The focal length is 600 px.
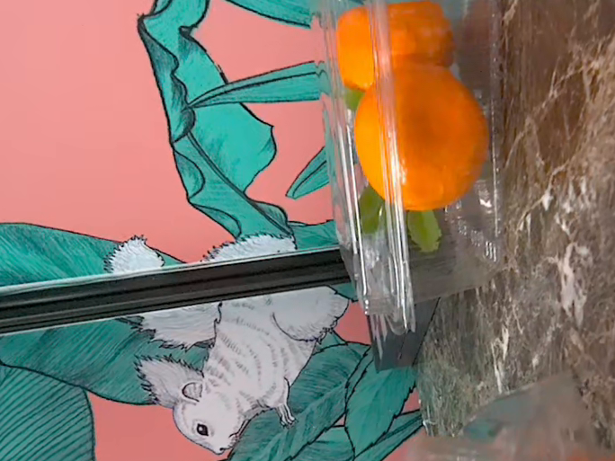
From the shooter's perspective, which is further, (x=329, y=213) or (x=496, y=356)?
(x=329, y=213)

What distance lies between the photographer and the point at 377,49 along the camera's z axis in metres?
0.25

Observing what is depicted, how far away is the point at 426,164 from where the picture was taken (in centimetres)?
26.9

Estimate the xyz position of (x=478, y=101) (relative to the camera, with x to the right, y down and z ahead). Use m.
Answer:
(0.081, -0.054, 0.278)

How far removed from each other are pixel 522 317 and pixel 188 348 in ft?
1.62

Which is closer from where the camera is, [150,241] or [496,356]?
[496,356]

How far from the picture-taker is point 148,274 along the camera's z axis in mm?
720

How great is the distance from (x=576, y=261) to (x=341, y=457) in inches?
18.44

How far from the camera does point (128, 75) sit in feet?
1.65

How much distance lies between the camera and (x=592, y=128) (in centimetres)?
19.6

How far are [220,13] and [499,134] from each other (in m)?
0.25

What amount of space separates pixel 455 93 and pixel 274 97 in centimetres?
26.9

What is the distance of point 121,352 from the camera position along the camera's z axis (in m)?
0.71

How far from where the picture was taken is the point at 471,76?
28.2cm

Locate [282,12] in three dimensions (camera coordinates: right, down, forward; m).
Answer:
(-0.012, -0.141, 0.464)

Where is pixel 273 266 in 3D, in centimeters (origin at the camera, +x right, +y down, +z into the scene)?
(-3.3, 4.2, 71.6)

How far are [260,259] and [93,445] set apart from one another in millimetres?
250

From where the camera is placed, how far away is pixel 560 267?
22.7 centimetres

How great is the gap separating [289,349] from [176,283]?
0.469 feet

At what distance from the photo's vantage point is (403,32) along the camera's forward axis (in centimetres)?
28.1
